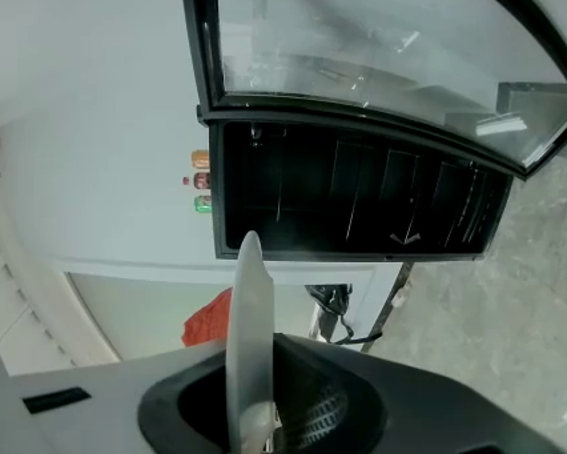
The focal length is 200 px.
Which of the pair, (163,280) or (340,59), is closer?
(340,59)

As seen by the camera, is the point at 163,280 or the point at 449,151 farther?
the point at 163,280

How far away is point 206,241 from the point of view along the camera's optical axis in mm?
895

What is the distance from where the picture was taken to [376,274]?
3.652 ft

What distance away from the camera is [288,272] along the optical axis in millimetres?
1052

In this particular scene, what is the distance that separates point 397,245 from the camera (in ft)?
2.02

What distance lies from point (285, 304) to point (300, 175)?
93.4 centimetres

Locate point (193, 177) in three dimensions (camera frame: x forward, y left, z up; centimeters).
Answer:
(69.3, 33.0, 18.5)

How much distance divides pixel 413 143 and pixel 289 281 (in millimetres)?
870

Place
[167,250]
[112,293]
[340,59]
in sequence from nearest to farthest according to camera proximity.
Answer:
[340,59] < [167,250] < [112,293]

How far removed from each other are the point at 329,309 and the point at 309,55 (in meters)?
1.21

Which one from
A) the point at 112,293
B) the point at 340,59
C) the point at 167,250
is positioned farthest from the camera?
the point at 112,293

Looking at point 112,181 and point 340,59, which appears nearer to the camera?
point 340,59

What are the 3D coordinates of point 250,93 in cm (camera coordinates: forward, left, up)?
(34.4, 6.0, 25.5)

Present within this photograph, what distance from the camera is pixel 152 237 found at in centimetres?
84.3

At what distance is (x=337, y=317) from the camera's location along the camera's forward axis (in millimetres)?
1247

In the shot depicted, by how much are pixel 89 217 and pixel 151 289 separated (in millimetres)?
648

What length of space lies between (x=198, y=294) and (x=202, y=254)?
18.28 inches

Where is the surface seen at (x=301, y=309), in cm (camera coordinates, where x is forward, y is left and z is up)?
(137.4, -13.3, -59.3)

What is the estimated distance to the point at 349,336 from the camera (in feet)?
4.21

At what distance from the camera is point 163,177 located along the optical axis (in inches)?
27.46

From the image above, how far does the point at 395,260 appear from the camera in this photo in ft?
1.95

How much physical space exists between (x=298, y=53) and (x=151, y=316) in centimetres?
177.0
